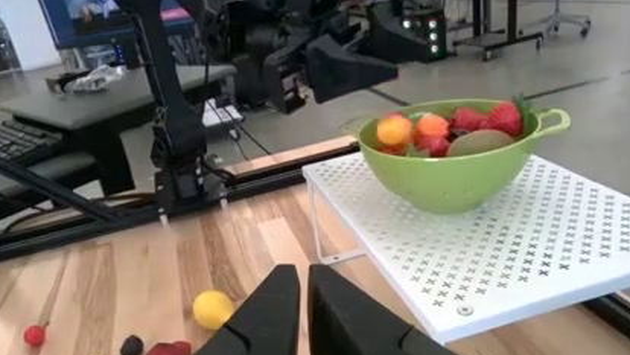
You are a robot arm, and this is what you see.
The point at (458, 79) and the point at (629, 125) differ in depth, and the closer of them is the point at (629, 125).
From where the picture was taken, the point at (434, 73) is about 418.5 cm away.
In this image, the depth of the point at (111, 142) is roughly 105.6 cm.
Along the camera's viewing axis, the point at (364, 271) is 62.9 cm out.
